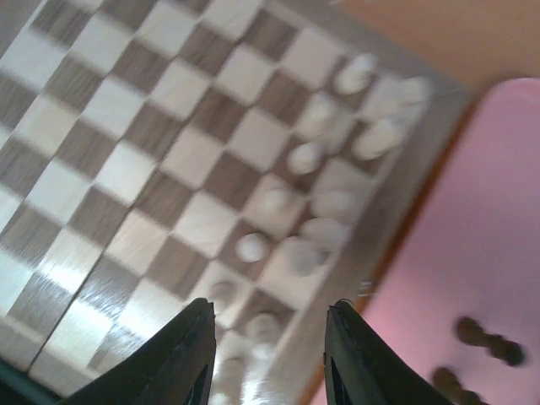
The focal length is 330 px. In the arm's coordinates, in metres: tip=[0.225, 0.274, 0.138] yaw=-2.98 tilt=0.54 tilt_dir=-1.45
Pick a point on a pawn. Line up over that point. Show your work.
Pawn: pixel (507, 350)
Going straight down, the gripper lands at: (271, 274)
Error right in the picture ≈ 0.129 m
Error up in the picture ≈ -0.039 m
Picture right, in the arm's axes = (cos(yaw), sin(yaw)) = (cos(-2.98), sin(-2.98)) = (-0.987, -0.161)
Picture up, in the arm's axes = (-sin(yaw), cos(yaw)) = (0.161, -0.987)
Move = error right × picture right + error up × picture up = 0.129 × (-0.987, -0.161) + (-0.039) × (0.161, -0.987) = (-0.134, 0.018) m
New position = tip + move = (0.225, 0.274) + (-0.134, 0.018) = (0.091, 0.292) m
Distance to move = √((-0.134)² + 0.018²) = 0.135 m
Lined up before the move (within 0.02 m)? 0.135 ≥ 0.02, so no
